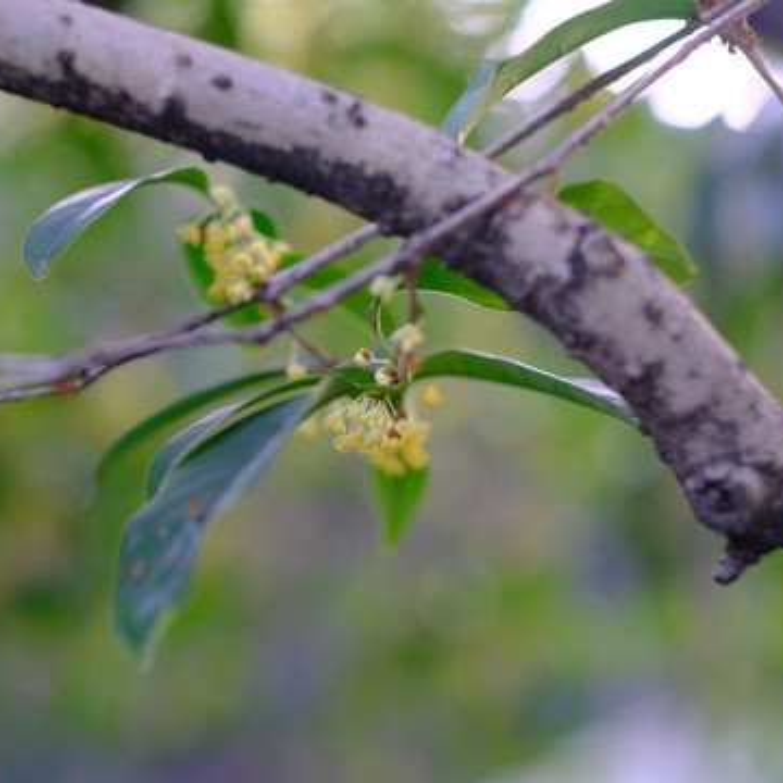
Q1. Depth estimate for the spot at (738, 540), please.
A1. Roughly 13.6 in.

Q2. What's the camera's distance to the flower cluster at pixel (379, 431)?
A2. Roughly 15.9 in.

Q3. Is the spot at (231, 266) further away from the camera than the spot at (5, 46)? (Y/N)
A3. Y.

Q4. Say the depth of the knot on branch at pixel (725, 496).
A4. Roughly 13.4 in.

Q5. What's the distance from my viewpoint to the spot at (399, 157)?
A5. Roughly 13.1 in.

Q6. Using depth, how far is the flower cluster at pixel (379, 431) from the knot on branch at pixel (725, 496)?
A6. Roughly 3.8 in.

